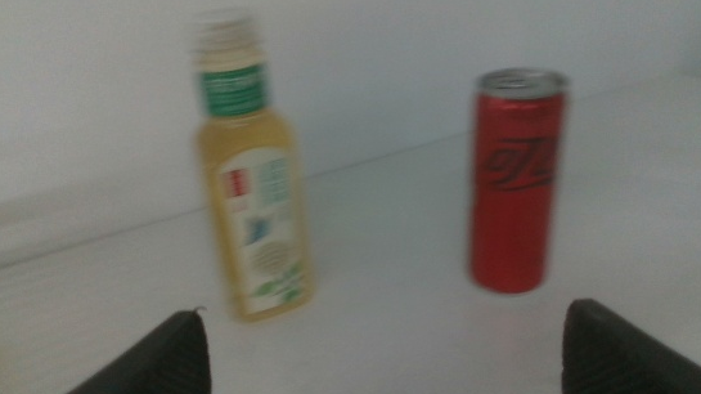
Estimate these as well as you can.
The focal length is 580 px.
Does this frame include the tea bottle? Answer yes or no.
yes

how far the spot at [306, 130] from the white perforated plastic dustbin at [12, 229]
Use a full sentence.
I'd need a view that shows the white perforated plastic dustbin, and this one doesn't.

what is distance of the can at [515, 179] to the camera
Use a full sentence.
In camera coordinates, the can at [515, 179] has a depth of 36.2 centimetres.

